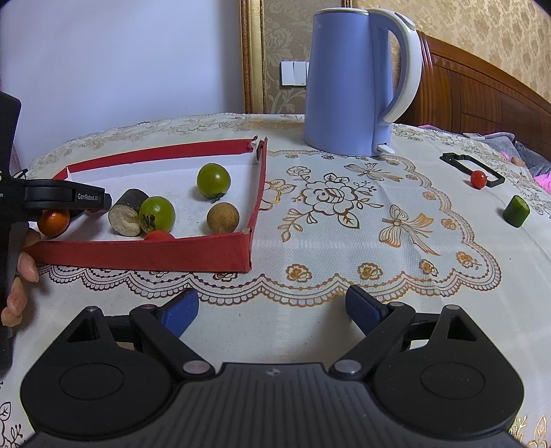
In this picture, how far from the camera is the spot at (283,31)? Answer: The spot at (283,31) lies at roughly 65.8 cm from the camera.
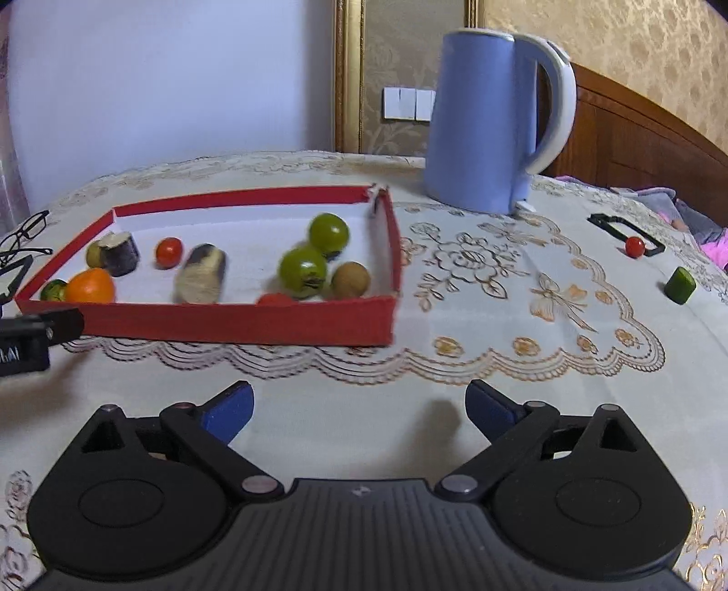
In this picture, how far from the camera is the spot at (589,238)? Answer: The spot at (589,238) lies at roughly 34.2 cm from the camera.
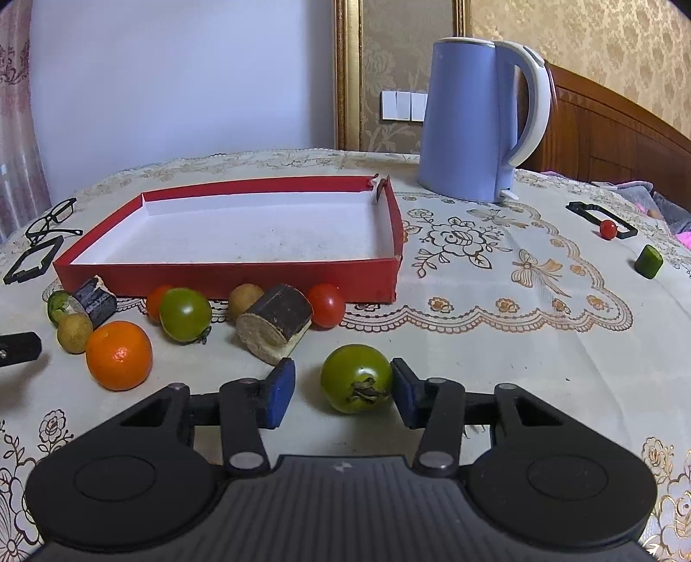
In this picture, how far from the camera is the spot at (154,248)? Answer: The spot at (154,248) lies at roughly 28.7 cm from the camera.
